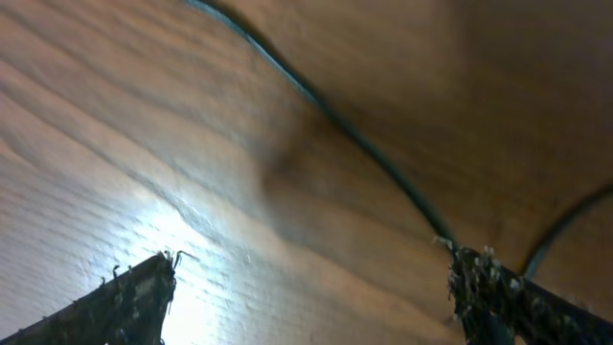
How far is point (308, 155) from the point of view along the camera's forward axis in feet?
0.47

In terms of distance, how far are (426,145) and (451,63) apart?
1.49 inches

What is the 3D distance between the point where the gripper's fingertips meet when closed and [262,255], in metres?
0.06

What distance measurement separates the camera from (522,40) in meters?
0.14

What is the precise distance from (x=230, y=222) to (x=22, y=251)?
0.327ft

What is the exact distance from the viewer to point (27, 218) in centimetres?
14.4

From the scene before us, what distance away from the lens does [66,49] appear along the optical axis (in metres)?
0.14

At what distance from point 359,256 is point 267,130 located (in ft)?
0.24

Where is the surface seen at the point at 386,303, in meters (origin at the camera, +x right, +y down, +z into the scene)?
(0.041, 0.065, 0.153)

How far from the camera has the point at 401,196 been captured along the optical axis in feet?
0.48

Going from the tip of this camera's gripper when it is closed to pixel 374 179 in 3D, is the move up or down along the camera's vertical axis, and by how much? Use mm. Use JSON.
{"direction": "up", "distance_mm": 31}

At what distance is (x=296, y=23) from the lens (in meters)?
0.14

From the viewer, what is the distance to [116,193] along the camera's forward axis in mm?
144

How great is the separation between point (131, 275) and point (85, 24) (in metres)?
0.12

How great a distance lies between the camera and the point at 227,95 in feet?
0.46

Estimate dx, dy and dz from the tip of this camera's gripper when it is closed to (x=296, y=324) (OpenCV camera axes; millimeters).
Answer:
(-3, 41, 59)

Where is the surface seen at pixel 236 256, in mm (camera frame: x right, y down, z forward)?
(-32, 41, 148)

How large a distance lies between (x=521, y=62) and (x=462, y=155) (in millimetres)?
49

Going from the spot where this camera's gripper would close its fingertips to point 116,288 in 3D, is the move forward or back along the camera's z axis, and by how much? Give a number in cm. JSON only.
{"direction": "back", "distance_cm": 2.6}

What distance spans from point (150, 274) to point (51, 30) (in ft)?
0.41

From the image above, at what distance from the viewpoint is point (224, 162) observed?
14.3 centimetres

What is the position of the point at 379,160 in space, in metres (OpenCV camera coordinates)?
(0.035, -0.005, 0.144)
